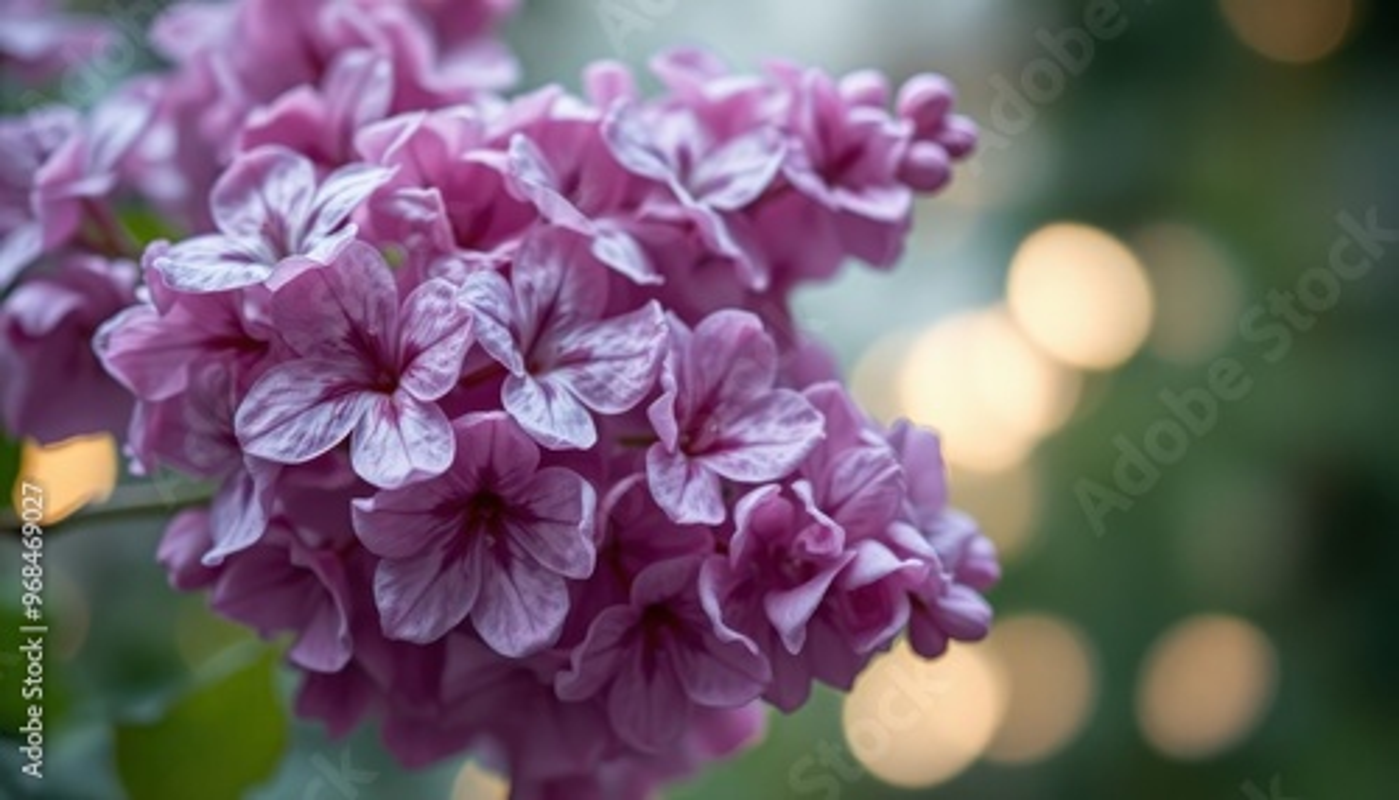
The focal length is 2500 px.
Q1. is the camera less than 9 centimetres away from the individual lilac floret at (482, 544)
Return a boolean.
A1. false

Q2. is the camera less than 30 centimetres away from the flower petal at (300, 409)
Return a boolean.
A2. true

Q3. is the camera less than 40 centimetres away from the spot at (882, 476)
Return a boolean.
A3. true

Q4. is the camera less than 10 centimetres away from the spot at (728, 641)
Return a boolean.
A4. false

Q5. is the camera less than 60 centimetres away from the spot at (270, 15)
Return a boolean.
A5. true

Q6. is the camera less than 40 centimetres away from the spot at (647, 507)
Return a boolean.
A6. true

